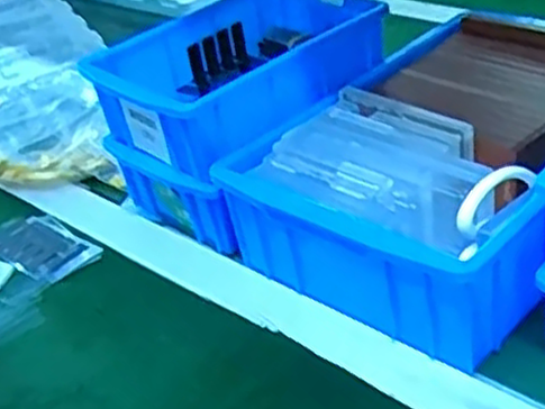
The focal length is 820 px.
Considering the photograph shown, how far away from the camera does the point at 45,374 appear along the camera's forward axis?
20.06 inches

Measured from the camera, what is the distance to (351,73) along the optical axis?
24.07 inches

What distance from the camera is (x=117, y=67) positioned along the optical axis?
0.63 metres

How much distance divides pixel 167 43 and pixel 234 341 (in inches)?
10.37

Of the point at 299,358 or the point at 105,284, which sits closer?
the point at 299,358

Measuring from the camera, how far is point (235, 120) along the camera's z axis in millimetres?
555

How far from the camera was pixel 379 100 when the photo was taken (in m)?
0.57

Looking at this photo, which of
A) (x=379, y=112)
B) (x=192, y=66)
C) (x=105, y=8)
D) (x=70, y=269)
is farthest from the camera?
(x=105, y=8)

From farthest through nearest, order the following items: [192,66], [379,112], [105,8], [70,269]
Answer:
1. [105,8]
2. [192,66]
3. [70,269]
4. [379,112]

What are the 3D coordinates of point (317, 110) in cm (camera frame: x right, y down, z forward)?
(3.2, -6.6, 57.9)

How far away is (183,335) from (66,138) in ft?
0.93

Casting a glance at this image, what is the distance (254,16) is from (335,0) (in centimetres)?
7.9

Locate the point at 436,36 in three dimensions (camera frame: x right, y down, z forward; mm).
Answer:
(131, -134, 652)

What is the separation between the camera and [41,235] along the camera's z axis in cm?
65.1

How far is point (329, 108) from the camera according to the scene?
574mm

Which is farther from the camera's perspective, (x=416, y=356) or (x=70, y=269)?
(x=70, y=269)

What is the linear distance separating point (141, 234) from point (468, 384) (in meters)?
0.30

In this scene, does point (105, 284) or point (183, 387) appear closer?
point (183, 387)

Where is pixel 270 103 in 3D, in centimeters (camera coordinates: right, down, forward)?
(-0.1, -6.9, 56.7)

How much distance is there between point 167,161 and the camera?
1.914ft

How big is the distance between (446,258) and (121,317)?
229 mm

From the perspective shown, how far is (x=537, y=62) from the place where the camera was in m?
0.69

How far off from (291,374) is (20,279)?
9.75 inches
